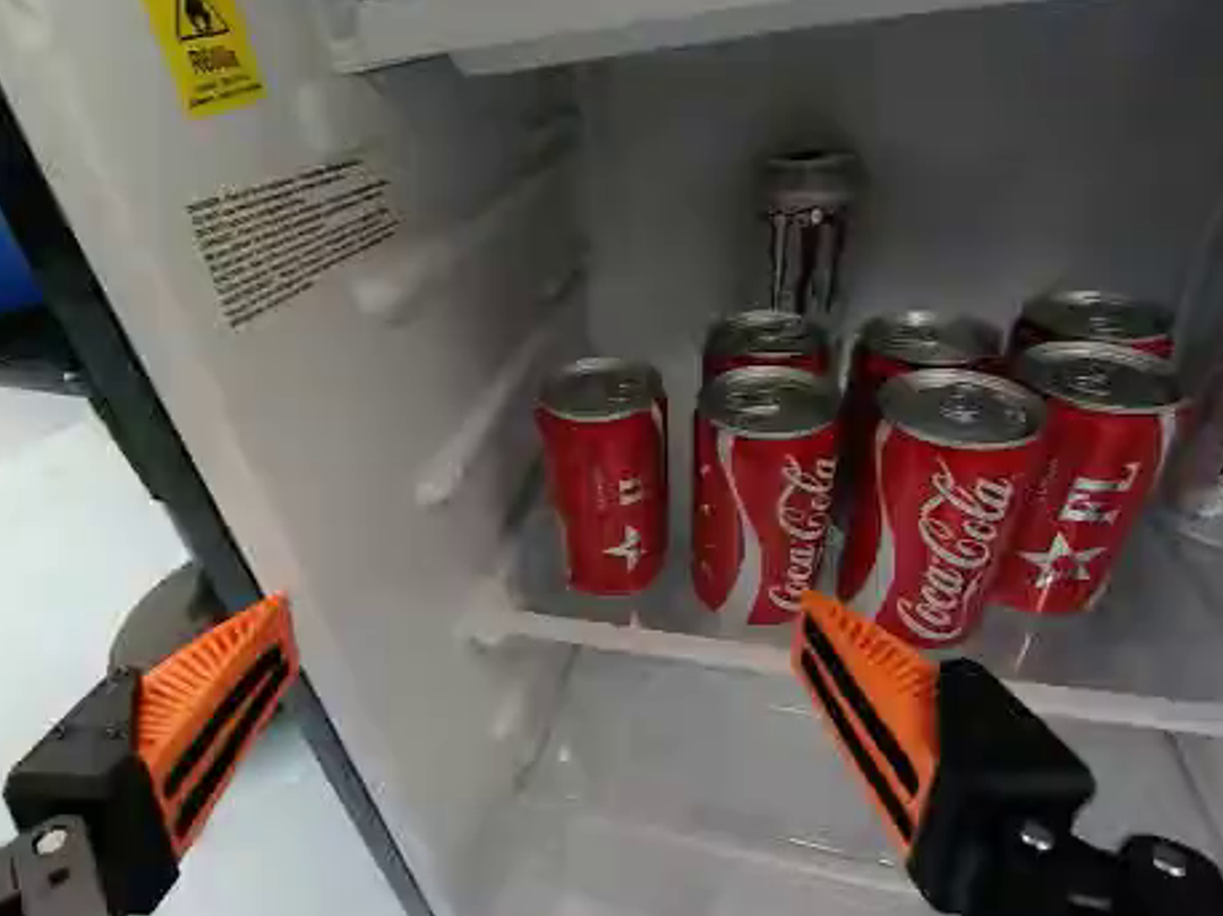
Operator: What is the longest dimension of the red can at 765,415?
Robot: Roughly 109 millimeters.
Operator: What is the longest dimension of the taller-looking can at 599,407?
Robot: Roughly 108 millimeters.
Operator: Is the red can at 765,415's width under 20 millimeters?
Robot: no
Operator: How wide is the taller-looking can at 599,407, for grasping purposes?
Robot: Probably around 50 millimeters.
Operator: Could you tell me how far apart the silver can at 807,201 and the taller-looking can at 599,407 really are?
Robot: They're about 194 millimeters apart.
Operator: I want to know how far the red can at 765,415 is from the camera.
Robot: Somewhere near 240 millimeters.
